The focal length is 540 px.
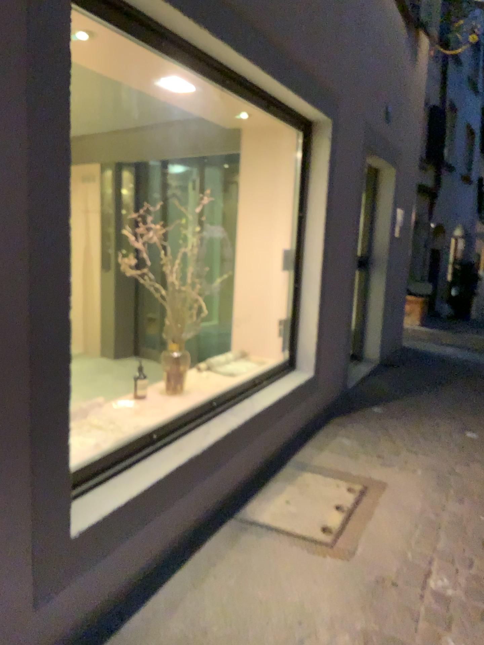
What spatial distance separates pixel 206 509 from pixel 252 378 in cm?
93

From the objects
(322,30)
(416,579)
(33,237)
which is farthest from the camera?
(322,30)

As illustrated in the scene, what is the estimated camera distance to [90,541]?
1.78 m

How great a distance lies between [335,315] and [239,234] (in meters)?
0.98

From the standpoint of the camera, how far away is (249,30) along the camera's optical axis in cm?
245

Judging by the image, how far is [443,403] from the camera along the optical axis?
4.51m

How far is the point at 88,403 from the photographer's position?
2.61 m

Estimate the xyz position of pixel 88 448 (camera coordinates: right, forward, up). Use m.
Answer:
(-0.58, 2.07, -0.51)

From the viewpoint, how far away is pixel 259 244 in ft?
12.5

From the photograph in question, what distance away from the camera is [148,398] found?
275cm

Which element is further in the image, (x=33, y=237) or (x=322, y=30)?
(x=322, y=30)

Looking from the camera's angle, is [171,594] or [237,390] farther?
[237,390]

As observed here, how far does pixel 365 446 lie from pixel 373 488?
602 millimetres

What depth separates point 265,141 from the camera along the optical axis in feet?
12.1

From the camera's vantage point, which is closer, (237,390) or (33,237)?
(33,237)

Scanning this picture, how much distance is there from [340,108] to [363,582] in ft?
9.77

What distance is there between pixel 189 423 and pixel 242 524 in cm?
51

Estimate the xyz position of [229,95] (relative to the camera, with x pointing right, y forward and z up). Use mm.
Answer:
(-61, 2838, 1149)

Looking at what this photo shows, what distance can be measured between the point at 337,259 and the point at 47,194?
2864 millimetres

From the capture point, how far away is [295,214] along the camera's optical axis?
12.0ft

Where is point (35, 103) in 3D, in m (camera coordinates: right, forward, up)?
(-0.52, 1.38, 0.54)

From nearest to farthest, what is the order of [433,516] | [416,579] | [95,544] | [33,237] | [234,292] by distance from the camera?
1. [33,237]
2. [95,544]
3. [416,579]
4. [433,516]
5. [234,292]

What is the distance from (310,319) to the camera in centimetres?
373
